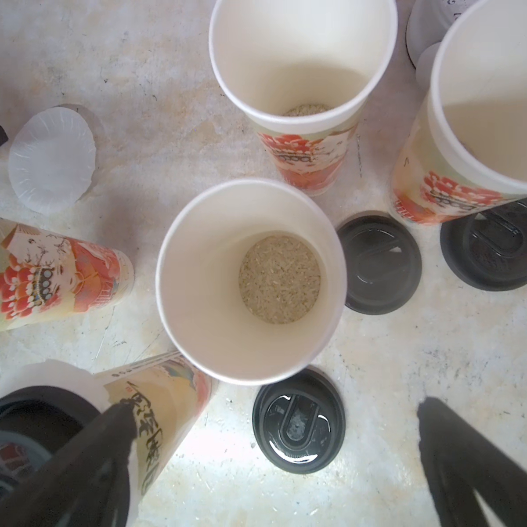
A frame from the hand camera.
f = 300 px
Does moving the round black plastic lid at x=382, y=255 to the image centre require decreasing its x-coordinate?
[A] yes [B] no
Answer: A
Say the round black plastic lid is blown rightward. Does it drift toward the edge or the middle of the image?
[A] the middle [B] the edge
Answer: B
If the robot turned its wrist camera as little as possible so that the paper plate at x=51, y=154 ended up dead centre, would it turn left or right?
[A] right [B] left
Answer: B
